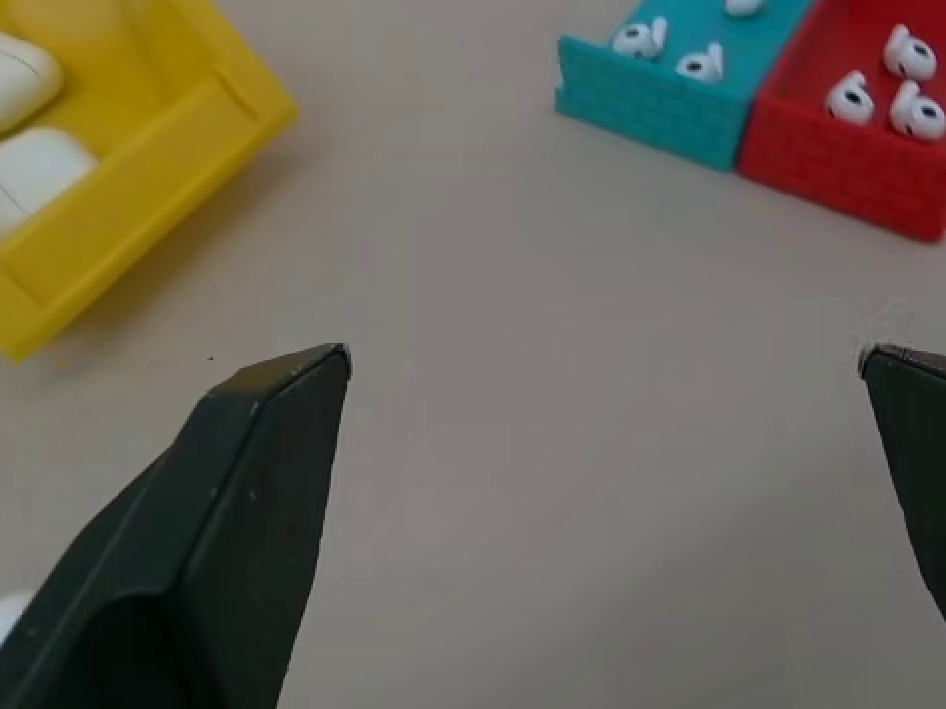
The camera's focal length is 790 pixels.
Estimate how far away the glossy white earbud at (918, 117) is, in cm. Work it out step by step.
True size ≈ 2.2 cm
Endpoints: (897, 96), (939, 138)
Apparent size = sqrt((939 - 897)^2 + (138 - 96)^2) = 59 px
Distance from the camera = focal length * true size / apparent size = 790 * 2.2 / 59 = 29.5 cm
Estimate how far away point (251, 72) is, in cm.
25.0
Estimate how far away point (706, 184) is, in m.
0.271
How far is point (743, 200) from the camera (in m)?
0.266
